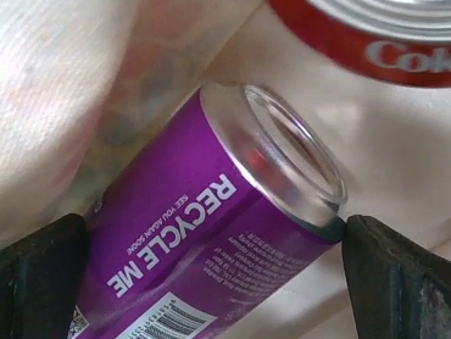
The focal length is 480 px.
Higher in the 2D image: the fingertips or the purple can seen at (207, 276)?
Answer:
The fingertips
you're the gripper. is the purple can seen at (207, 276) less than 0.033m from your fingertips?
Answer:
Yes
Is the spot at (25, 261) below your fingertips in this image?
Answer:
Yes
